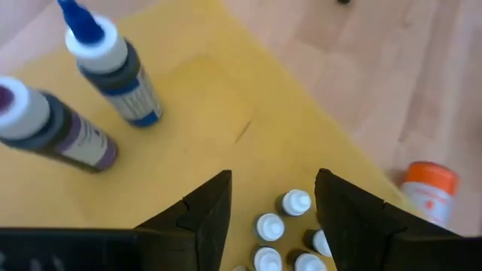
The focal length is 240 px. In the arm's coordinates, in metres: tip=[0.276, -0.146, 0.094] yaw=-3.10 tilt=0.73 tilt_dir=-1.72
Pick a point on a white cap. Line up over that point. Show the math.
White cap: at (24, 104)
Going straight down, the gripper lands at: (236, 203)
Gap right in the picture ~ -0.115 m
Gap up in the picture ~ 0.036 m
Picture right, in the arm's axes = (cos(yaw), sin(yaw)) = (cos(-3.10), sin(-3.10)) = (-0.999, -0.042)
Picture up, in the arm's axes = (-sin(yaw), cos(yaw)) = (0.042, -0.999)
Move = gap right * picture right + gap up * picture up = -0.115 * (-0.999, -0.042) + 0.036 * (0.042, -0.999) = (0.116, -0.031) m
Goal = tip + move = (0.276, -0.146) + (0.116, -0.031) = (0.392, -0.177) m
Length of the move = sqrt(0.116**2 + (-0.031)**2) = 0.120 m
Lined up already (within 0.02 m)? 0.120 >= 0.02, so no
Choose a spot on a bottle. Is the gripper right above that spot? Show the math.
Bottle: at (109, 66)
Going straight down, the gripper lands at: (236, 203)
Gap right in the picture ~ -0.083 m
Gap up in the picture ~ 0.065 m
Picture right, in the arm's axes = (cos(yaw), sin(yaw)) = (cos(-3.10), sin(-3.10)) = (-0.999, -0.042)
Picture up, in the arm's axes = (-sin(yaw), cos(yaw)) = (0.042, -0.999)
Move = gap right * picture right + gap up * picture up = -0.083 * (-0.999, -0.042) + 0.065 * (0.042, -0.999) = (0.086, -0.061) m
Goal = tip + move = (0.276, -0.146) + (0.086, -0.061) = (0.362, -0.207) m
Length of the move = sqrt(0.086**2 + (-0.061)**2) = 0.105 m
Lined up (within 0.02 m)? 0.105 >= 0.02, so no
